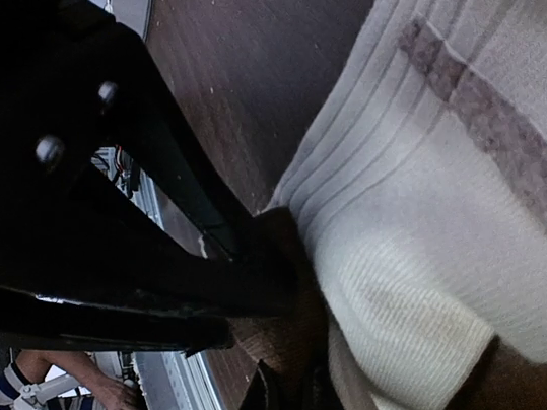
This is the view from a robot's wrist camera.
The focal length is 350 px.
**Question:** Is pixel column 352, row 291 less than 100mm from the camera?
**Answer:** Yes.

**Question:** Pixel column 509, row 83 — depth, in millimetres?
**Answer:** 44mm.

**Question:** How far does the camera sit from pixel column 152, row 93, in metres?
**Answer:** 0.076m.

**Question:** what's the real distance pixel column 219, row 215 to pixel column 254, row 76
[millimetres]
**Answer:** 63mm.

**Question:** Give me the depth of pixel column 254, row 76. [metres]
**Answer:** 0.121m.

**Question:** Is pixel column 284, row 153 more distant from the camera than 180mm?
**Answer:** No.

